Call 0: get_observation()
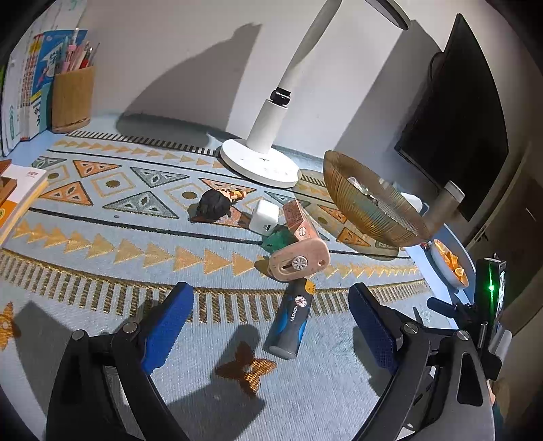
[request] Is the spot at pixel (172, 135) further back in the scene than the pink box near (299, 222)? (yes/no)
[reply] yes
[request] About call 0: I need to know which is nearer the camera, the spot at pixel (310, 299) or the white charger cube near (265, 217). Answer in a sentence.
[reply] Of the spot at pixel (310, 299) and the white charger cube near (265, 217), the lower depth value goes to the spot at pixel (310, 299).
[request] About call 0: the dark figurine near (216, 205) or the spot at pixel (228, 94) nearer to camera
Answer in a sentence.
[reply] Between the dark figurine near (216, 205) and the spot at pixel (228, 94), the one closer to the camera is the dark figurine near (216, 205).
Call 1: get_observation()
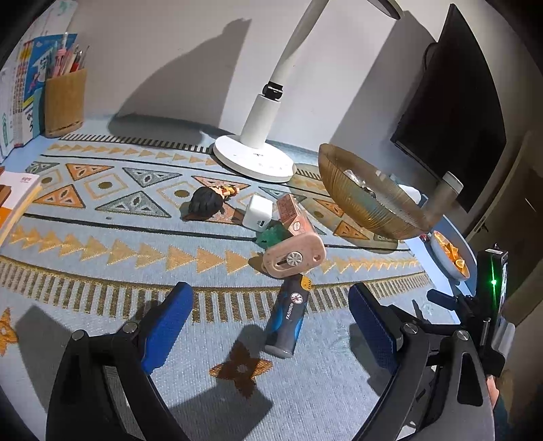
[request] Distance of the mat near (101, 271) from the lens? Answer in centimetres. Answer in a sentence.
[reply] The camera sees the mat near (101, 271) at a depth of 12.2 cm.
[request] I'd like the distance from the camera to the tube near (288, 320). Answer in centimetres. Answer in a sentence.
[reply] In camera coordinates, the tube near (288, 320) has a depth of 14.9 cm.
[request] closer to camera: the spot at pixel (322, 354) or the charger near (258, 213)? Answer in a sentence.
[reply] Measured from the camera, the closer of the spot at pixel (322, 354) and the charger near (258, 213) is the spot at pixel (322, 354).
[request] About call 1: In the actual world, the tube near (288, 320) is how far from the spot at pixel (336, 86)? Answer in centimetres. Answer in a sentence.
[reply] A straight line from the tube near (288, 320) to the spot at pixel (336, 86) would be 47.4 cm long.
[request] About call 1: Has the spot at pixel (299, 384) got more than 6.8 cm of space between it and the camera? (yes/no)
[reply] yes
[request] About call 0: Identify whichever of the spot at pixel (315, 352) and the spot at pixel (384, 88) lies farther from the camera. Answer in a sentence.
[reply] Of the spot at pixel (315, 352) and the spot at pixel (384, 88), the one farther from the camera is the spot at pixel (384, 88).
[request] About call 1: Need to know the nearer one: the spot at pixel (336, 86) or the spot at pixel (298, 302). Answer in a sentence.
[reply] Depth-wise, of the spot at pixel (336, 86) and the spot at pixel (298, 302), the nearer is the spot at pixel (298, 302).
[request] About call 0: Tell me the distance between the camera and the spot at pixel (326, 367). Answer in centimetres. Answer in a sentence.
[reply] In camera coordinates, the spot at pixel (326, 367) has a depth of 14.0 cm.
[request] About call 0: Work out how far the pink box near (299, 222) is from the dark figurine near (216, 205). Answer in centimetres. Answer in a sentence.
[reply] Between the pink box near (299, 222) and the dark figurine near (216, 205), the distance is 8.4 cm.
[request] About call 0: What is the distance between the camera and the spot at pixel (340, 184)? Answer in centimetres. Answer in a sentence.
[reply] The distance between the lens and the spot at pixel (340, 184) is 29.9 cm.
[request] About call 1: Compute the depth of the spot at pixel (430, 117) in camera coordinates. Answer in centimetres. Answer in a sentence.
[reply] Measured from the camera, the spot at pixel (430, 117) is 35.3 cm away.
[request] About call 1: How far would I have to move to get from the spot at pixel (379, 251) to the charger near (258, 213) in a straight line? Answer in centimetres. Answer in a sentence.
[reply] The segment joining the spot at pixel (379, 251) and the charger near (258, 213) has a length of 22.1 cm.
